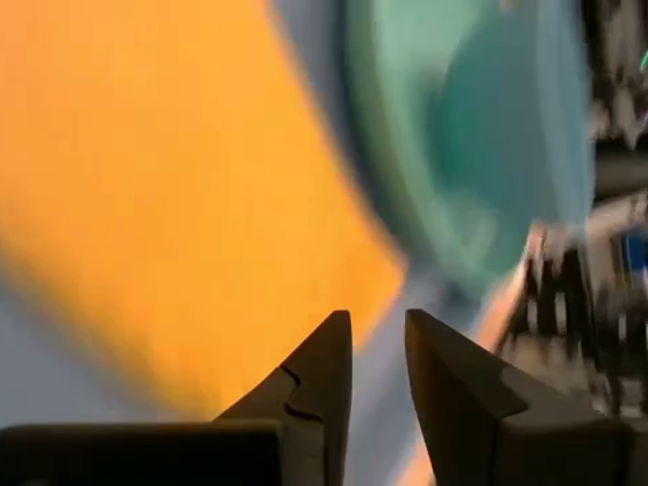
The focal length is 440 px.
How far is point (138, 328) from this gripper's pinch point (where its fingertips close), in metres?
0.07

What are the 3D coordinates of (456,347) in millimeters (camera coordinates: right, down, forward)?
(25, 20, 82)

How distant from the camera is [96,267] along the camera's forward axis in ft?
0.40

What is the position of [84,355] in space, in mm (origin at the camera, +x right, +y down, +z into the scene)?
(-64, 30, 117)

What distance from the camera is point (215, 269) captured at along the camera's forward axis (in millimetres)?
152

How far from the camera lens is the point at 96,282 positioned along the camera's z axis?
4.79 inches

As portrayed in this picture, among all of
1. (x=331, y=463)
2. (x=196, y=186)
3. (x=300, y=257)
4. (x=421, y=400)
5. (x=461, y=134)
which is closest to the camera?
(x=331, y=463)

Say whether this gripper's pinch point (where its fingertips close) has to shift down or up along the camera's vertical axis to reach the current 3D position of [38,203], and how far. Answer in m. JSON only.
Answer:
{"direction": "up", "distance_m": 0.030}

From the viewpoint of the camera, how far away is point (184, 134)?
14.5 centimetres

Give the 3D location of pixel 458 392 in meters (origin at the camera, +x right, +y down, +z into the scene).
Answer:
(0.022, 0.024, 0.069)

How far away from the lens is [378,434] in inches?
9.05

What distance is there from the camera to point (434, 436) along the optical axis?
0.08 meters

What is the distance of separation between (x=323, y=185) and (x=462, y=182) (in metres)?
0.11

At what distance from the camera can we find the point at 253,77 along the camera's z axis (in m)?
0.17

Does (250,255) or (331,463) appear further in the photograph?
(250,255)

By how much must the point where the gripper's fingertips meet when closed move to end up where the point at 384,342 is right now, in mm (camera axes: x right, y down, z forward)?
(21, 34, 130)

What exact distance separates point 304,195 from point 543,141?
0.13 metres

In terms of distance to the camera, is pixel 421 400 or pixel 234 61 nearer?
pixel 421 400

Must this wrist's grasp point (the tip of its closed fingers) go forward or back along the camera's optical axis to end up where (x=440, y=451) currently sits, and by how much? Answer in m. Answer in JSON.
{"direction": "back", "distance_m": 0.029}

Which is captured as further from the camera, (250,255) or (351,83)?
(351,83)

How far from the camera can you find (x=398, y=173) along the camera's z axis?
228 mm

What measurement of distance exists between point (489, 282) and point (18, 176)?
0.27 meters

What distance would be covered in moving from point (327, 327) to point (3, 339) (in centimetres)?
7.8

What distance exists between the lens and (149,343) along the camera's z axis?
13.3cm

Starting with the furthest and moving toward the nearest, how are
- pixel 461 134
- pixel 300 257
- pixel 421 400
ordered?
pixel 461 134 → pixel 300 257 → pixel 421 400

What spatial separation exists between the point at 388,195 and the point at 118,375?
0.544ft

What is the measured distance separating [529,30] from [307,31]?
0.11 metres
